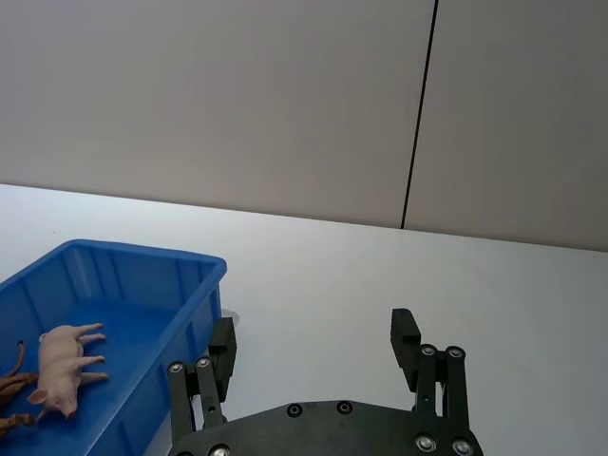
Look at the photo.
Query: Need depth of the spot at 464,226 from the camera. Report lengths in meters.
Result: I'd say 0.560 m.
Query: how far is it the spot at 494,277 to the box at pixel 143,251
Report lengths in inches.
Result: About 15.9 in apart.
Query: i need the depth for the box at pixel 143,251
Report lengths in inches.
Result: Close to 14.7 in.
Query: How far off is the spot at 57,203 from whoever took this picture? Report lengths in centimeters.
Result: Somewhere near 60.8 cm.
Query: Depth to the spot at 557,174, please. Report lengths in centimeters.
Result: It's 49.2 cm away.
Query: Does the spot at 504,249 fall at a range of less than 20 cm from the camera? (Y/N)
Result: N.
